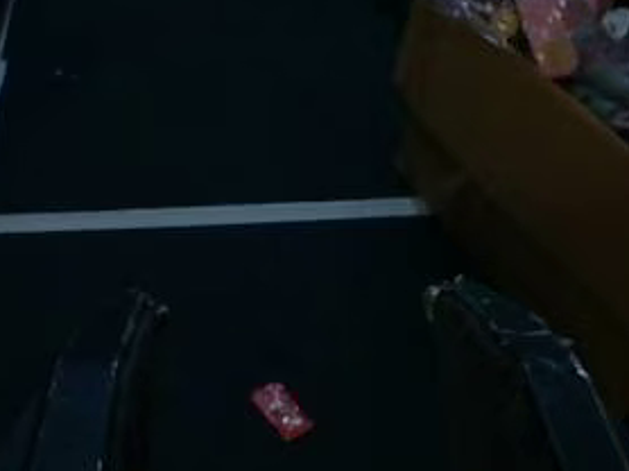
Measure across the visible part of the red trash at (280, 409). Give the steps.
Actual size ≈ 6.4 cm
Opposite edges: (264, 388), (299, 433)
Size in pixels = sqrt((299 - 264)^2 + (433 - 388)^2) = 57 px
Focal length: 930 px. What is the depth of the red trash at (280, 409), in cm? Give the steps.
Depth = focal length * actual size / size in pixels = 930 * 6.4 / 57 = 104.4 cm
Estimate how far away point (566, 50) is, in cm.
95.8
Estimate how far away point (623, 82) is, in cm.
93.6
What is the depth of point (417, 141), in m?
1.256
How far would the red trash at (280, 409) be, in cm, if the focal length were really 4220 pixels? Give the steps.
Depth = focal length * actual size / size in pixels = 4220 * 6.4 / 57 = 473.8 cm
